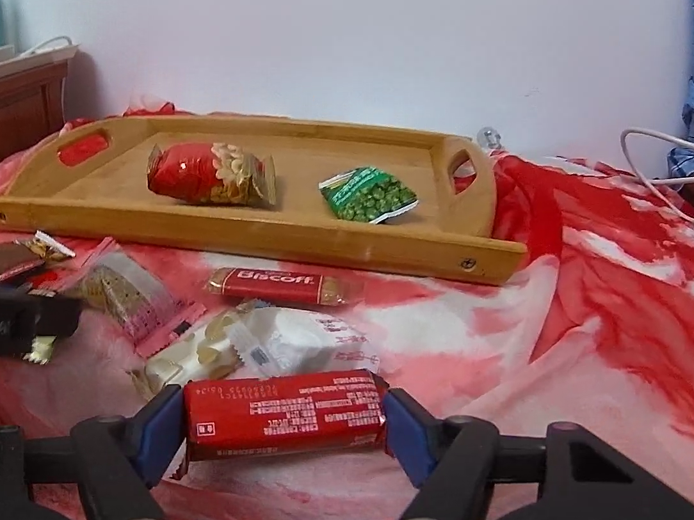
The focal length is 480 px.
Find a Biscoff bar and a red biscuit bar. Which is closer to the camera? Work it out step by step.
Biscoff bar: at (278, 284), depth ≈ 22.8 cm
Red biscuit bar: at (285, 412), depth ≈ 13.4 cm
Compare the depths: 13.4 < 22.8
Closer to the camera: red biscuit bar
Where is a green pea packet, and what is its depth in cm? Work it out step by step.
Location: (368, 196)
Opposite edges: (329, 209), (401, 181)
Size in pixels = √((401 - 329)² + (209 - 181)²) = 77 px
Actual size ≈ 4.9 cm
Depth = focal length · actual size / size in pixels = 480 · 4.9 / 77 = 30.5 cm
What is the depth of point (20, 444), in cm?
7.5
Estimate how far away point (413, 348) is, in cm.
20.8
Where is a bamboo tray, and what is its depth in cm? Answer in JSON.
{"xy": [227, 240], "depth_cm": 27.0}
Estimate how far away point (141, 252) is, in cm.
28.0
